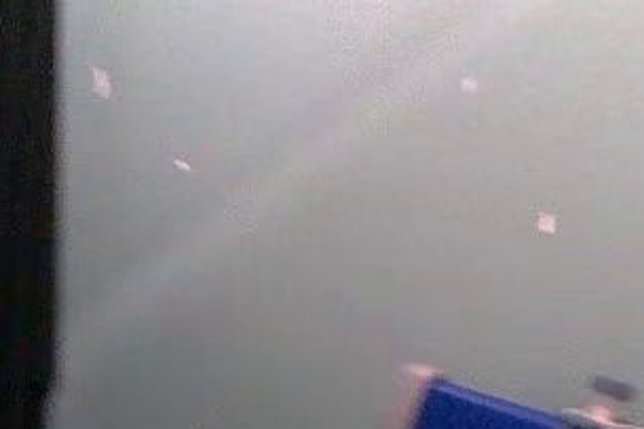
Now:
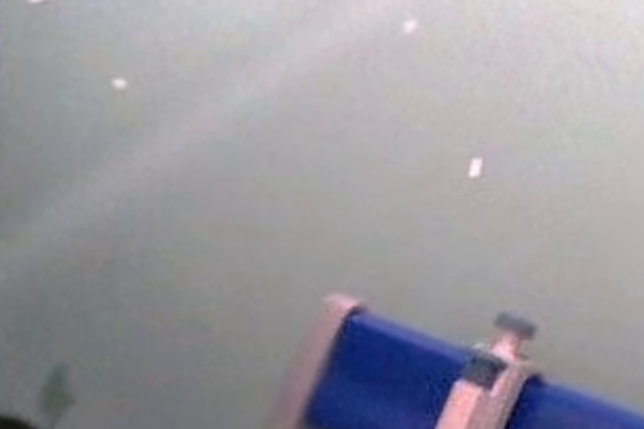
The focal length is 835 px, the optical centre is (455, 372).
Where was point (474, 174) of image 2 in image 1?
[551, 232]
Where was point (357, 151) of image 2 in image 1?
[425, 215]
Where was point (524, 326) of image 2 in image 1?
[624, 390]
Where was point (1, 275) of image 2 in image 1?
[76, 360]
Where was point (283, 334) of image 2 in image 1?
[359, 405]
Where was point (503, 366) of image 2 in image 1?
out of view
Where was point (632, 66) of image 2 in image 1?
out of view
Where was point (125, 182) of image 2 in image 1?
[194, 262]
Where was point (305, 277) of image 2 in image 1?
[377, 346]
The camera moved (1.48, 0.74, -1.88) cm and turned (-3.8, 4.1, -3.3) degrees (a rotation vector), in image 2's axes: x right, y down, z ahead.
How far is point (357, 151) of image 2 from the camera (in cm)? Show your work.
Same point in image 1: (425, 215)
Lens distortion: small
With the camera's turn undone = (425, 215) rotated by (3.8, -4.1, 3.3) degrees = (375, 153)
Disparity in x = 375 - 357 = 18 px
Pixels from centre = 375 - 455 = -80 px
Depth = (focal length * move right - pixels from centre * move ahead) / disparity = (835 * 1.48 - (-80) * (-1.88)) / 18 = (1235.8 - 150.4) / 18 = 1085.4 / 18 = 60.3 cm
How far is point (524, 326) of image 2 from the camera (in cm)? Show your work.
Same point in image 1: (624, 390)
Lens distortion: small
With the camera's turn undone = (624, 390) rotated by (3.8, -4.1, 3.3) degrees = (563, 343)
Disparity in x = 563 - 524 = 39 px
Pixels from centre = 563 - 455 = 108 px
Depth = (focal length * move right - pixels from centre * move ahead) / disparity = (835 * 1.48 - 108 * (-1.88)) / 39 = (1235.8 - (-203.04)) / 39 = 1438.84 / 39 = 36.9 cm
